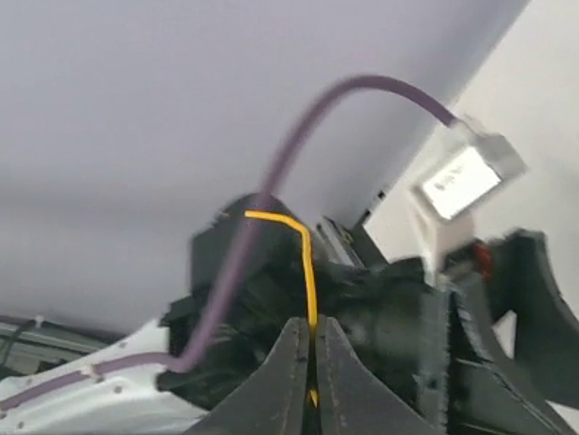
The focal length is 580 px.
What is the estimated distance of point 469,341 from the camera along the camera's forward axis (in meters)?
0.247

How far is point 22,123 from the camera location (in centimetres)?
60.8

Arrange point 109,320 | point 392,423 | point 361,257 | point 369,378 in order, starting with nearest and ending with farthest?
point 392,423
point 369,378
point 361,257
point 109,320

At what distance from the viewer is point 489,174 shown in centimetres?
25.4

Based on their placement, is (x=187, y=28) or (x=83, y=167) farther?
(x=83, y=167)

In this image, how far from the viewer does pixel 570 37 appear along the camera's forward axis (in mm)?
543

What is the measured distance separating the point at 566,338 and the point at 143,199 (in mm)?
519

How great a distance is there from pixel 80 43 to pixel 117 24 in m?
0.041

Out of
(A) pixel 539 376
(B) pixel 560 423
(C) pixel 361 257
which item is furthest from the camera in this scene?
(C) pixel 361 257

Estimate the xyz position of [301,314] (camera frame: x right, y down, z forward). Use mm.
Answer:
(7, 53, 310)

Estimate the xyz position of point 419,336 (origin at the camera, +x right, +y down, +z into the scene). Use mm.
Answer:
(64, 59, 277)

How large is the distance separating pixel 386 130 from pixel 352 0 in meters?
0.168

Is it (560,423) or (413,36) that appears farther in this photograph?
(413,36)

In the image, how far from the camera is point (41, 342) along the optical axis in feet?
2.347

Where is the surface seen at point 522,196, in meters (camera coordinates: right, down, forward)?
(0.215, -0.019, 0.522)

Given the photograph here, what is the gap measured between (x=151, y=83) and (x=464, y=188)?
0.445 meters

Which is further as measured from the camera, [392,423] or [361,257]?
[361,257]

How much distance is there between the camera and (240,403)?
0.291 ft

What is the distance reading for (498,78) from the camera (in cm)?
60.2

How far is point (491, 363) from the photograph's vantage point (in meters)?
0.241

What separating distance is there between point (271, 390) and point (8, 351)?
0.700 m

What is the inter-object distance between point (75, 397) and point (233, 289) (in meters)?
0.169

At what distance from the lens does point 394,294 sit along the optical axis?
0.298 m
